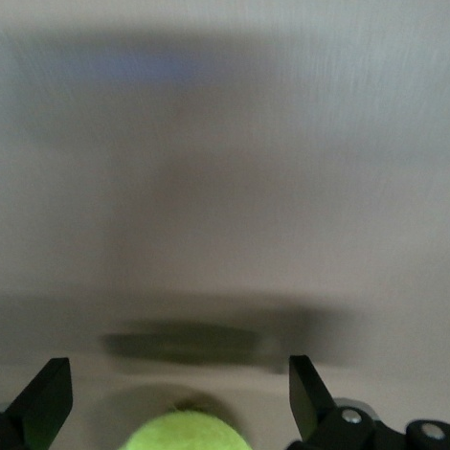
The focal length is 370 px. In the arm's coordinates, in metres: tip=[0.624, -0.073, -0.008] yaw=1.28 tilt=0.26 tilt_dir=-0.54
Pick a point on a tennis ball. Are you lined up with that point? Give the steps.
Tennis ball: at (180, 434)
Going straight down, the gripper lands at: (180, 364)
Error right in the picture ≈ 0.002 m
Error up in the picture ≈ -0.019 m
Picture right, in the arm's axes = (cos(yaw), sin(yaw)) = (cos(1.28), sin(1.28)) = (0.287, 0.958)
Picture up, in the arm's axes = (-sin(yaw), cos(yaw)) = (-0.958, 0.287)
Move = error right · picture right + error up · picture up = 0.002 · (0.287, 0.958) + (-0.019) · (-0.958, 0.287) = (0.019, -0.004) m
Target = tip + move = (0.624, -0.073) + (0.019, -0.004) = (0.643, -0.077) m
Length of the move = √(0.019² + (-0.004)²) = 0.019 m
Lined up (within 0.02 m)? 0.019 < 0.02, so yes
